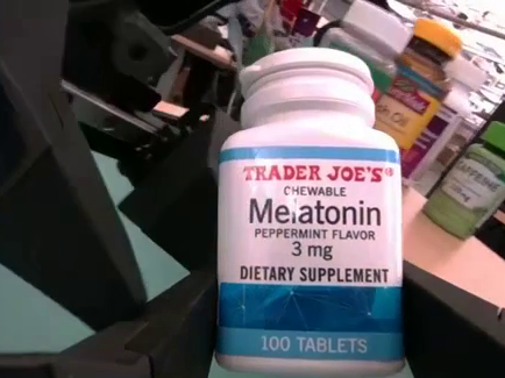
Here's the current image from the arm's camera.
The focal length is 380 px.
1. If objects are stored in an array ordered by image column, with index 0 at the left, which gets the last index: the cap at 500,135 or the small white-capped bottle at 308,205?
The cap
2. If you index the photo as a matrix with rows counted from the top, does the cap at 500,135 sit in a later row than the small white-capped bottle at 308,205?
No
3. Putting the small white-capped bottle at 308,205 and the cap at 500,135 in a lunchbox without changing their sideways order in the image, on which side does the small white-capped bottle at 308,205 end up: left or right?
Left
